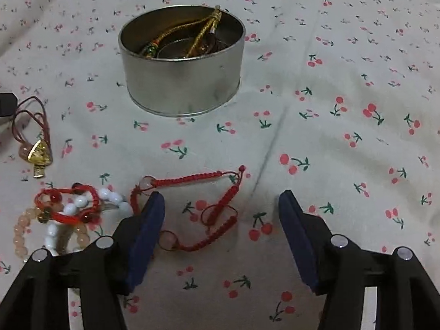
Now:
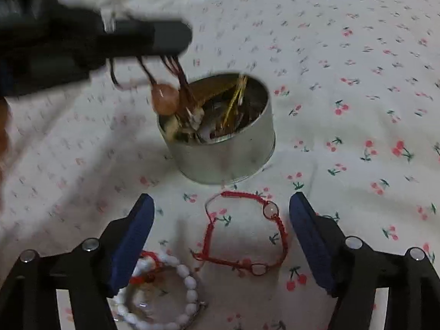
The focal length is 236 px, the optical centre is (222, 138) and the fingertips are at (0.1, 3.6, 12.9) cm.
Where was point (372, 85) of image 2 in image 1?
[347, 50]
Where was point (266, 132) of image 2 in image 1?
[235, 67]
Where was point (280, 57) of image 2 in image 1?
[254, 9]
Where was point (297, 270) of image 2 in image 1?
[262, 217]
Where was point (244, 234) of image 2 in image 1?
[201, 170]
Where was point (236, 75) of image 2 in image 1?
[210, 9]
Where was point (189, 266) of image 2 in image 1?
[133, 205]
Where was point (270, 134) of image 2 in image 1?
[237, 73]
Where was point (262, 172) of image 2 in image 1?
[224, 108]
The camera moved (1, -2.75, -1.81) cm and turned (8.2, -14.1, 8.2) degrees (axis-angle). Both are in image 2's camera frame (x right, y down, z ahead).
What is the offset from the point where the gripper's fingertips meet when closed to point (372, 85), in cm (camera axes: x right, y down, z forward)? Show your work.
In image 1: (347, 50)
Lens distortion: too large to triangulate
Estimated depth: about 19.2 cm
Right of the camera: about 14.8 cm
Down from the camera: about -5.2 cm
From the fingertips = (right, down, depth) - fingertips = (14.8, -5.2, 19.2) - (0.1, 3.6, 12.9) = (14.7, -8.8, 6.3) cm
Between the fingers? no
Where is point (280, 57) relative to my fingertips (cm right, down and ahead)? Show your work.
In image 1: (254, 9)
Lens distortion: too large to triangulate
Estimated depth: about 27.8 cm
Right of the camera: about 7.3 cm
Down from the camera: about -10.3 cm
From the fingertips = (right, down, depth) - fingertips = (7.3, -10.3, 27.8) - (0.1, 3.6, 12.9) = (7.2, -13.9, 14.9) cm
Between the fingers? no
